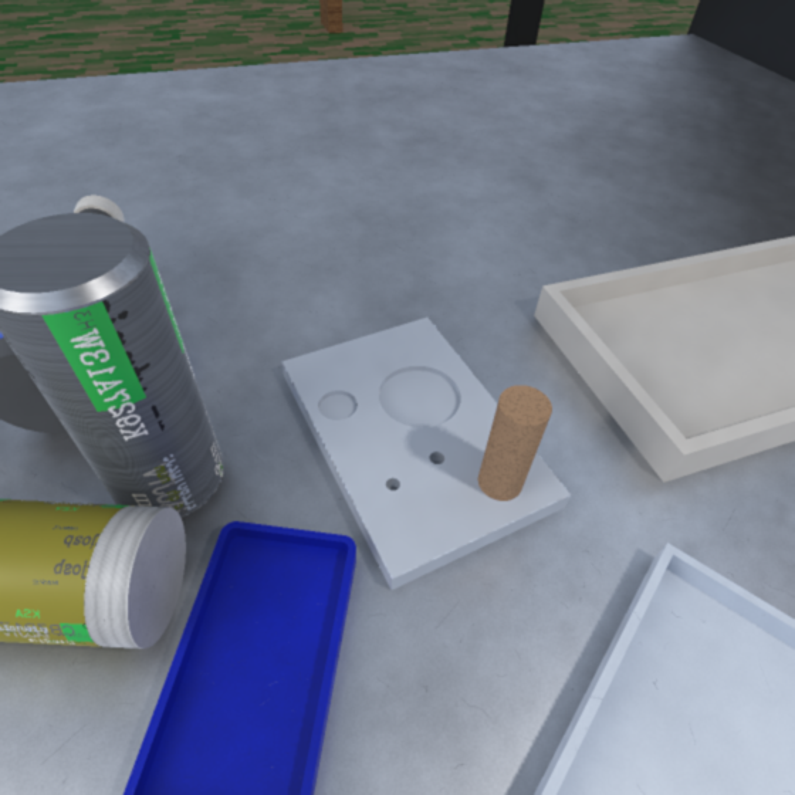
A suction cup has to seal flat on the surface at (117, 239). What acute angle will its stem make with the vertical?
about 0 deg
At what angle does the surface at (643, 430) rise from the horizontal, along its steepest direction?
about 90 deg
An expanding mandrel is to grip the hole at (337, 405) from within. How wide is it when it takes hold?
about 0.8 inches
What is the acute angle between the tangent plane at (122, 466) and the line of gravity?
about 0 deg
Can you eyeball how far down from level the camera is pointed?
about 49 deg
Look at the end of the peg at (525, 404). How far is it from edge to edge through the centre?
about 0.9 inches
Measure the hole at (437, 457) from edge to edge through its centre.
about 0.3 inches
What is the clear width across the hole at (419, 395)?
about 1.8 inches
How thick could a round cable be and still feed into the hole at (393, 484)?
about 0.3 inches
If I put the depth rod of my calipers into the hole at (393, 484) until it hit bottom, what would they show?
about 0.3 inches
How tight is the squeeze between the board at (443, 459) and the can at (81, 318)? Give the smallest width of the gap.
about 1.9 inches
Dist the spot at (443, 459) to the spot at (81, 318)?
about 6.8 inches
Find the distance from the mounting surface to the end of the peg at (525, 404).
about 2.3 inches
